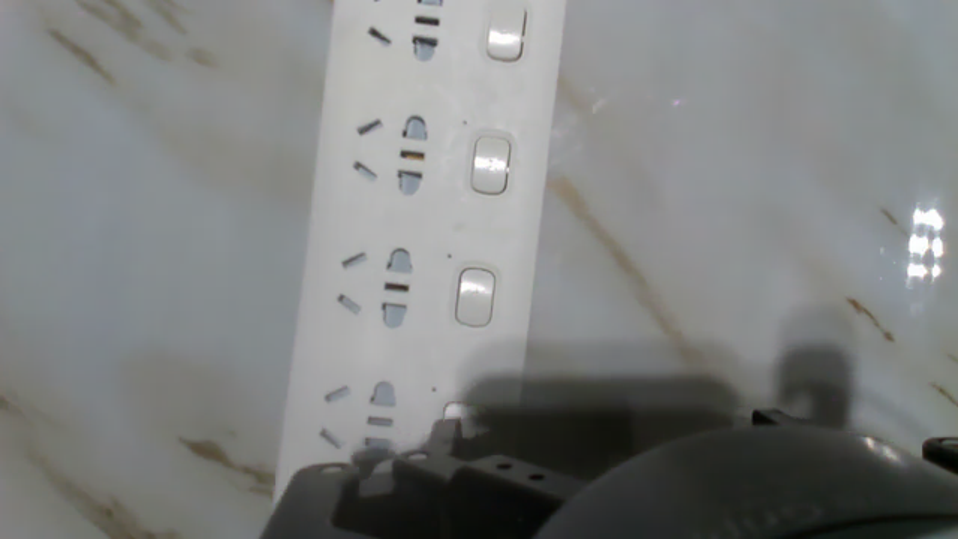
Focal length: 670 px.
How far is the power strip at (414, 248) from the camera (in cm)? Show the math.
Actual span ≈ 7.2 cm
Endpoints: (309, 235), (534, 263)
Apparent span = √((534 - 309)² + (263 - 235)²) = 227 px
Distance from the camera = focal length × actual span / apparent span = 670 × 7.2 / 227 = 21.3 cm
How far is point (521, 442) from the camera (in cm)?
24.2
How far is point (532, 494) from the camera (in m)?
0.118
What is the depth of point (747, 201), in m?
0.245
